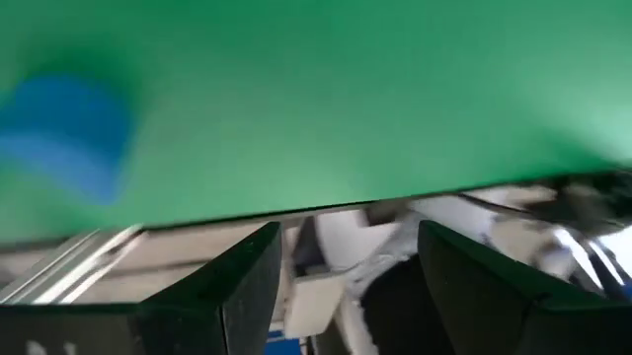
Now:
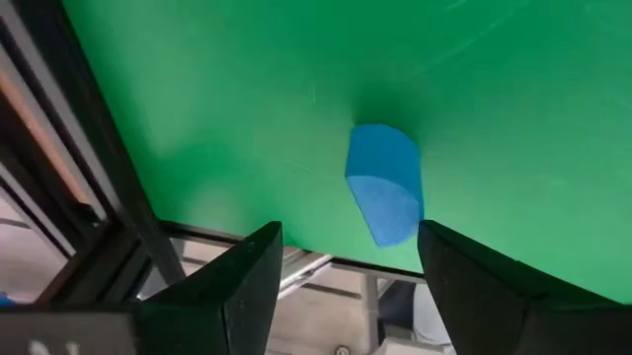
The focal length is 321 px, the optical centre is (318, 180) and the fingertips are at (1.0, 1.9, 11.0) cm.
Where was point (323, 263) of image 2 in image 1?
[130, 236]
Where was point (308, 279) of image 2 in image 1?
[117, 259]
